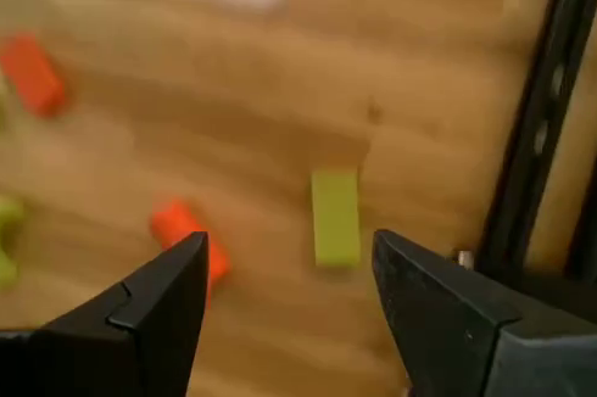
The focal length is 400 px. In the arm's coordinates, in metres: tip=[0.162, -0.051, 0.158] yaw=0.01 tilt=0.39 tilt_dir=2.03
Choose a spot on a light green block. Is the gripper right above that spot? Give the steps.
Light green block: pixel (335, 183)
Spot straight below the gripper: (315, 205)
Error right in the picture ≈ 0.013 m
Error up in the picture ≈ 0.015 m
Picture right, in the arm's axes = (cos(yaw), sin(yaw)) = (cos(0.01), sin(0.01)) = (1.000, 0.010)
Picture up, in the arm's axes = (-sin(yaw), cos(yaw)) = (-0.010, 1.000)
Move = error right · picture right + error up · picture up = 0.013 · (1.000, 0.010) + 0.015 · (-0.010, 1.000) = (0.013, 0.015) m
Goal = tip + move = (0.162, -0.051) + (0.013, 0.015) = (0.175, -0.036) m
Distance to move = √(0.013² + 0.015²) = 0.01985 m
Lined up (within 0.02 m)? 0.01985 < 0.02, so yes
